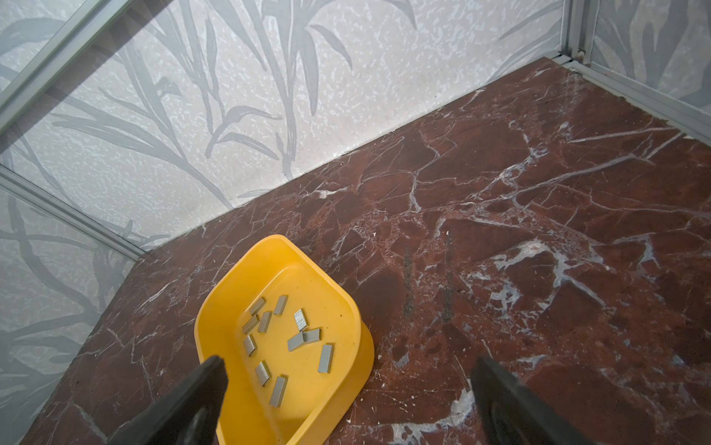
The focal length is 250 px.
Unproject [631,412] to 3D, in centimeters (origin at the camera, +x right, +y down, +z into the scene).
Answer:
(19.3, 11.9, 16.9)

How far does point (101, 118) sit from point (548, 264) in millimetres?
816

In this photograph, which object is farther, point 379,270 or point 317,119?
point 317,119

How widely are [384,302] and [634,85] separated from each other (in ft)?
1.558

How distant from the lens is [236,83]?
0.497 meters

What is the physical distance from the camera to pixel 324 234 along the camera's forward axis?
1.400 ft

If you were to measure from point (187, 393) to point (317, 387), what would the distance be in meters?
0.233

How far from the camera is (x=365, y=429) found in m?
0.233

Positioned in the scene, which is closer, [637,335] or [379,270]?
[637,335]

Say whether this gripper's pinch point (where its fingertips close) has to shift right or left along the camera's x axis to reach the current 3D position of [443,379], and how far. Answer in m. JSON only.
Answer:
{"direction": "right", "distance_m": 0.090}

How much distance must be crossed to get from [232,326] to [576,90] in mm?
592

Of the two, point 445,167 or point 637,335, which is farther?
point 445,167

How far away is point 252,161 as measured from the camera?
61.2 centimetres

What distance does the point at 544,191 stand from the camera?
0.947 ft

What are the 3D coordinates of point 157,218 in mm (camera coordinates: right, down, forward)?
(-552, -16, 730)

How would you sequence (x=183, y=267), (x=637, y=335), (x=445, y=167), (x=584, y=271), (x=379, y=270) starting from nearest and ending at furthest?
(x=637, y=335), (x=584, y=271), (x=379, y=270), (x=445, y=167), (x=183, y=267)

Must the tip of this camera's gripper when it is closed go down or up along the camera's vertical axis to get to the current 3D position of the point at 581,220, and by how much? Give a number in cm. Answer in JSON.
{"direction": "up", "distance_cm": 5.5}

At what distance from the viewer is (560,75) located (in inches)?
15.18

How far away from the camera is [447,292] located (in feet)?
0.896

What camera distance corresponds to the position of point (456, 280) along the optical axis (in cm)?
27.6

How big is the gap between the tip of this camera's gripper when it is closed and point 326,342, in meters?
0.223

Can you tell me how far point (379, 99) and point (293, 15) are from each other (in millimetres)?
205

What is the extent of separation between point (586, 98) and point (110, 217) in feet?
3.566

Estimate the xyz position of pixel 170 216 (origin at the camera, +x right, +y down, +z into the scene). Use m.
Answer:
(-0.512, -0.021, 0.729)

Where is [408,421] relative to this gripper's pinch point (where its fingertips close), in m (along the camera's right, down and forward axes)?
(0.056, 0.113, 0.128)

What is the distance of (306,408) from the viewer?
265 mm

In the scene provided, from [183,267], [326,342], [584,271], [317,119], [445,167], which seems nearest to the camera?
[584,271]
